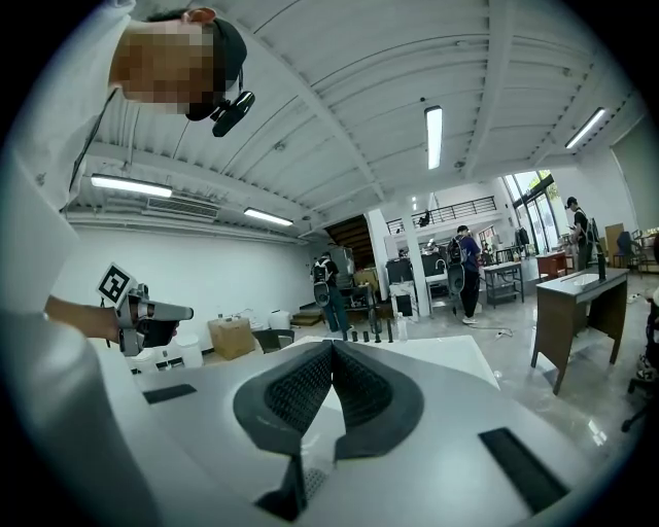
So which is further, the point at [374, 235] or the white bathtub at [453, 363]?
the point at [374, 235]
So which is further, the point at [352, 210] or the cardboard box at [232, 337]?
the point at [352, 210]
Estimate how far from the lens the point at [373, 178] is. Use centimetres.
Somewhere near 235.2 cm.
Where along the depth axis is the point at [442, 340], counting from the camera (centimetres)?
89.0 cm from the camera.
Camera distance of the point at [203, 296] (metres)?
Looks like 2.467 m.
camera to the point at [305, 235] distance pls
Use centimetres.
Depth: 413.5 cm.
